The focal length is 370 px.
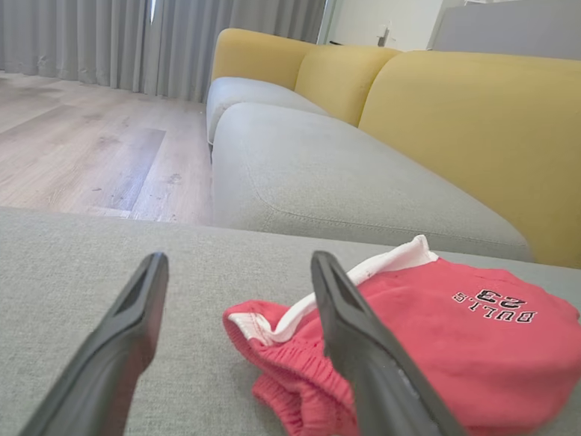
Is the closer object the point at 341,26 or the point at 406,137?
the point at 406,137

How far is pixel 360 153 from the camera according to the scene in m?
0.956

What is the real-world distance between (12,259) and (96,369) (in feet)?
0.881

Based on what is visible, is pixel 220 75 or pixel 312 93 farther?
pixel 220 75

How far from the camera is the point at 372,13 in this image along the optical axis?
94.89 inches

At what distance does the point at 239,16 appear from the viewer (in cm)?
322.2

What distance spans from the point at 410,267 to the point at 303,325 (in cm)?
20.2

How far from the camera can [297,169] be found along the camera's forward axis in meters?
0.734

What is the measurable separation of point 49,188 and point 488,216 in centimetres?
127.5

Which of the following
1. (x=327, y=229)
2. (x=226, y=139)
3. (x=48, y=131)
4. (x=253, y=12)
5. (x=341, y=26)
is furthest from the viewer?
(x=253, y=12)

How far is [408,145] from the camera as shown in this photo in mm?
1283

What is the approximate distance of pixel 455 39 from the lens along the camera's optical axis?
1656 mm

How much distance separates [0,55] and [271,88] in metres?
2.550

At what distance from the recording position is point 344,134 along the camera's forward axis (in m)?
1.180

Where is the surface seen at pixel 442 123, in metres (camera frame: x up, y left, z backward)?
(0.272, -0.433, -1.137)

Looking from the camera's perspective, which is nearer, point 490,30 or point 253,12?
point 490,30

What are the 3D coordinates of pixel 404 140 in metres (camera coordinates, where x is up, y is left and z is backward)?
(0.258, -0.378, -1.306)

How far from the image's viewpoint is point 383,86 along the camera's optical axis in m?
1.531

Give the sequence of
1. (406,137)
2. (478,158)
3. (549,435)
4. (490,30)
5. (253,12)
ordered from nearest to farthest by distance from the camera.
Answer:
(549,435)
(478,158)
(406,137)
(490,30)
(253,12)

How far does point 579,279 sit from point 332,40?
296.9 cm

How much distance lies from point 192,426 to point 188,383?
0.086ft

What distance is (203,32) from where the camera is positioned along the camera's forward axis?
3.204m

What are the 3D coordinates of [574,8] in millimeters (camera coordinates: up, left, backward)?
(605, -817, -1160)
